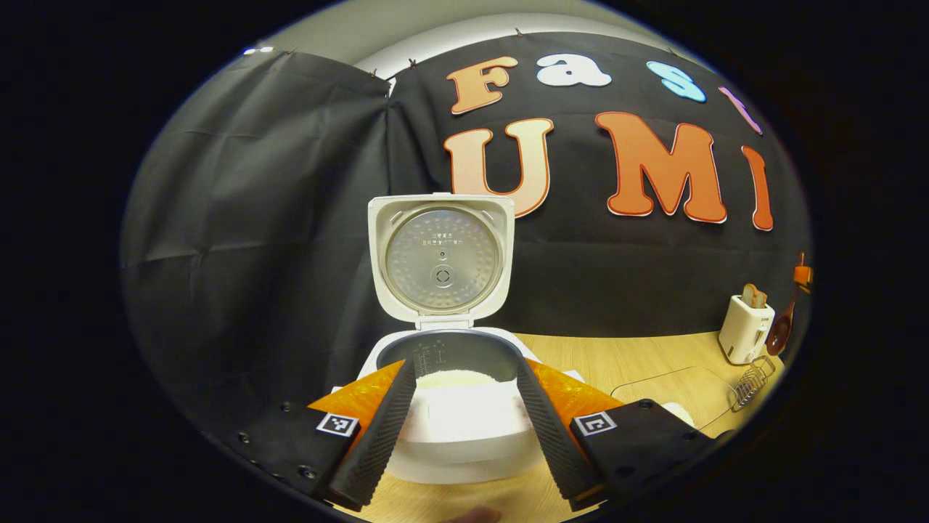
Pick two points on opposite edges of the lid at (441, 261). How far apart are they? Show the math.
Actual size ~ 24.0 cm
Edges: (371, 261), (511, 261)
Size in pixels = 511 - 371 = 140 px
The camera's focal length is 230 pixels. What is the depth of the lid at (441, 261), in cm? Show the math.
Depth = focal length * actual size / size in pixels = 230 * 24.0 / 140 = 39.4 cm
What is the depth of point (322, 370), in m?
0.580
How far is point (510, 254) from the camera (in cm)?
39.2
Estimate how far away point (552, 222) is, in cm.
53.7
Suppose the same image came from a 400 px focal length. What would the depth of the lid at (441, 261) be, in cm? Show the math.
Depth = focal length * actual size / size in pixels = 400 * 24.0 / 140 = 68.6 cm
